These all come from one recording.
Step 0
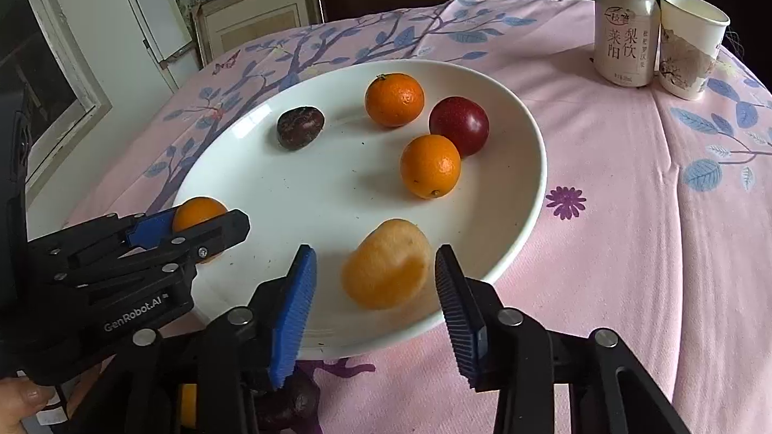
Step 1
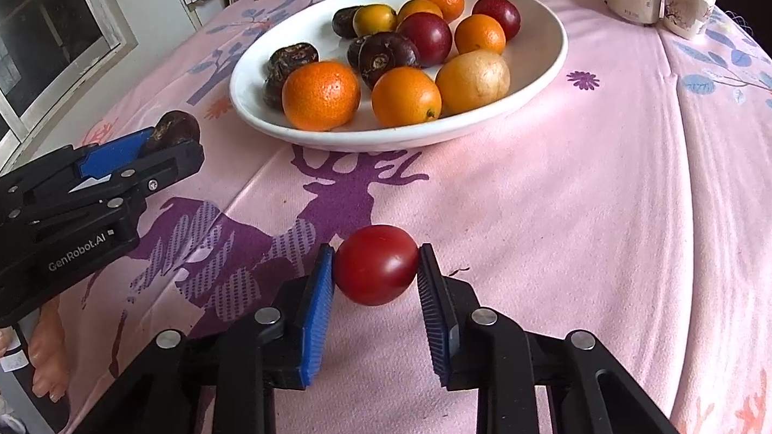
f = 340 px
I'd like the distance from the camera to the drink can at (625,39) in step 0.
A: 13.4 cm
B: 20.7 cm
B
